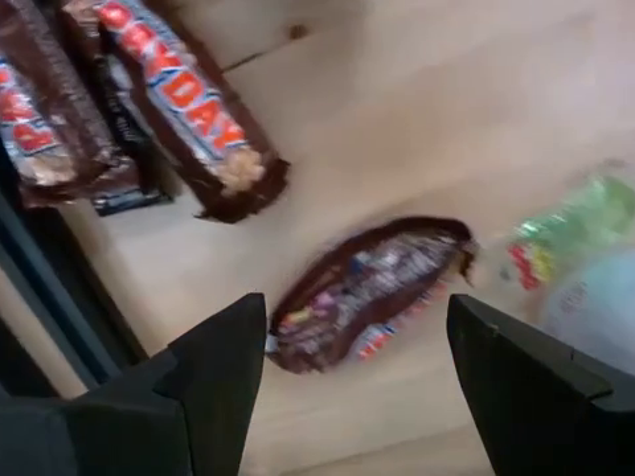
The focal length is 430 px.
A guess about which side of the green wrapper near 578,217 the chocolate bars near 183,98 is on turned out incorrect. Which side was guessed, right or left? Right
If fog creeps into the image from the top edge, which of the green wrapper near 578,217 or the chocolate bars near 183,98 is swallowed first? The chocolate bars
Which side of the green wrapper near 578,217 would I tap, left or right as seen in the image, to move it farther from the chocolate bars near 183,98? Left
